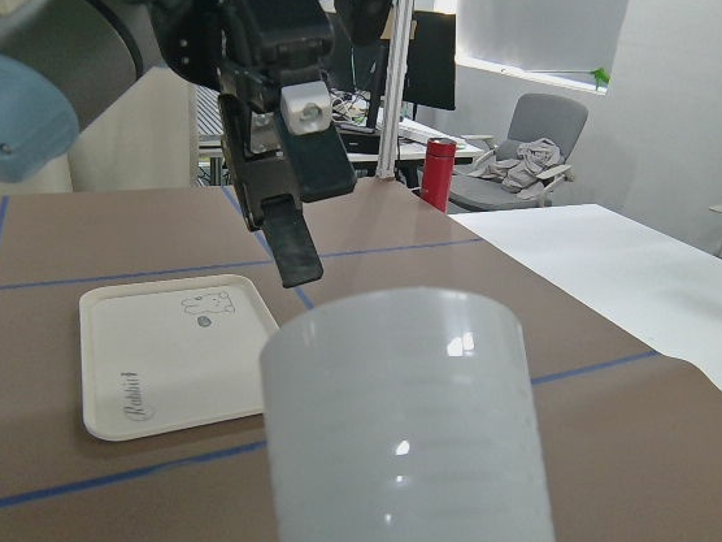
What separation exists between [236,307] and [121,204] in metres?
0.46

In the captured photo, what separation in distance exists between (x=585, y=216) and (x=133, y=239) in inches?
46.55

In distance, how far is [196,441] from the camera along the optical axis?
56.9cm

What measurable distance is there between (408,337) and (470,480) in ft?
0.10

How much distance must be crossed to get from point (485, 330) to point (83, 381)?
0.59m

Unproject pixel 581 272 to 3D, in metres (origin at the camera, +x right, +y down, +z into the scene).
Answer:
(0.469, 0.003, 1.274)

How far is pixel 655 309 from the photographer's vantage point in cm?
114.1

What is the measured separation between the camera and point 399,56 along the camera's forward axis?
4.245 feet

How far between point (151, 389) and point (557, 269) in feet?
3.01

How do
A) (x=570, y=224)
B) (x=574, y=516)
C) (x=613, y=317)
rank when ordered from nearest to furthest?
(x=574, y=516) → (x=613, y=317) → (x=570, y=224)

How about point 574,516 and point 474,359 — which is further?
point 574,516

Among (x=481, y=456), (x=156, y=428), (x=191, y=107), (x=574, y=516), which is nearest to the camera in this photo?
(x=481, y=456)

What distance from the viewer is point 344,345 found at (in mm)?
129

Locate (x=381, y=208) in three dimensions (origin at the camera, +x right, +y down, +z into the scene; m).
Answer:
(0.041, -0.128, 1.232)

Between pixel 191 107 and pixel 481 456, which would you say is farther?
pixel 191 107

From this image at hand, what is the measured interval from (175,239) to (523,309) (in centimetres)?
56.9

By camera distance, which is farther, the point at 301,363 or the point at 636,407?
the point at 636,407

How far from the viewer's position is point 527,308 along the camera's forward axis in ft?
2.87

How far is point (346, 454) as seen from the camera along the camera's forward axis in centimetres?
12.4

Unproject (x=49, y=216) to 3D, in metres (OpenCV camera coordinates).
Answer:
(-0.540, -0.095, 1.049)

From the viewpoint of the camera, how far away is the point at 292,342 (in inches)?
5.42

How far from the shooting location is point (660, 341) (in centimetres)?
103.3

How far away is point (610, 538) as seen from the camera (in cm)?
50.2
